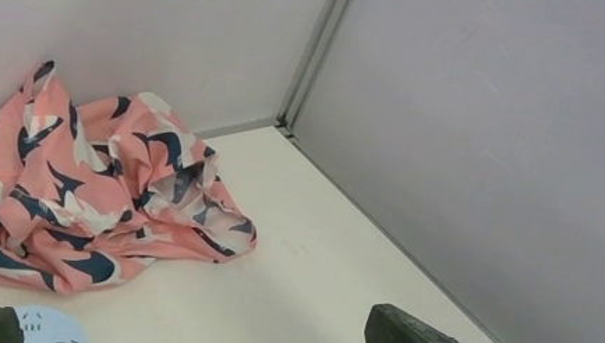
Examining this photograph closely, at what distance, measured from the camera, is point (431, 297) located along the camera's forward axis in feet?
2.857

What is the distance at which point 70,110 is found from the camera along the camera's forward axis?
0.703 m

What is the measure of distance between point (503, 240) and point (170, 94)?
52.5cm

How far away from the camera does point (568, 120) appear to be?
825mm

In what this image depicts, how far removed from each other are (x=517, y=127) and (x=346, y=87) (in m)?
0.288

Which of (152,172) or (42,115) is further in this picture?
(152,172)

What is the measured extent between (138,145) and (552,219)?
0.553 meters

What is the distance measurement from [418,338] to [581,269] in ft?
2.662

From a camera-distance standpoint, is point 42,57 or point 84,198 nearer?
point 84,198

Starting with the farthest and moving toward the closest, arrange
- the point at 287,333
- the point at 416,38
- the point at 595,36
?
the point at 416,38
the point at 595,36
the point at 287,333

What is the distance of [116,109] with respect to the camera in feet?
2.564

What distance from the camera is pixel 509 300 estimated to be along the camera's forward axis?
36.31 inches

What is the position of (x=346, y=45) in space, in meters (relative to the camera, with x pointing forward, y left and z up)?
(1.027, -0.065, 0.201)

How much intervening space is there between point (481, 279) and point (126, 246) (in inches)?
21.30

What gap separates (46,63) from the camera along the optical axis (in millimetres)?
704

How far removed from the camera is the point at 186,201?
0.821 m

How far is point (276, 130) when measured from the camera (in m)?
1.103

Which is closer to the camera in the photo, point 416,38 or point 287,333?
point 287,333

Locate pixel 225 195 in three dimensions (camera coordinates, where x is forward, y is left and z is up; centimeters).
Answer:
(85.7, 11.2, -3.5)

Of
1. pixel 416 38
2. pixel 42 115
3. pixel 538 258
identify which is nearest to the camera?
pixel 42 115

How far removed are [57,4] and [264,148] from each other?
0.423 metres

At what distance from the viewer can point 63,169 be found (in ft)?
2.119

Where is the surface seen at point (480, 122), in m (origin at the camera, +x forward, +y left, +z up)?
(0.903, -0.241, 0.065)
